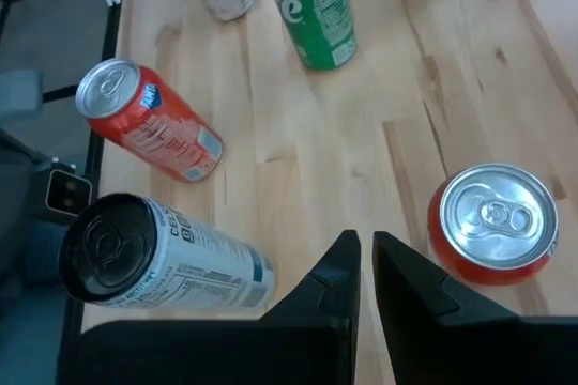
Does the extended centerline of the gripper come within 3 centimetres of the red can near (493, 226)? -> no
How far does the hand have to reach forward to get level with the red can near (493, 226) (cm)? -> 5.4
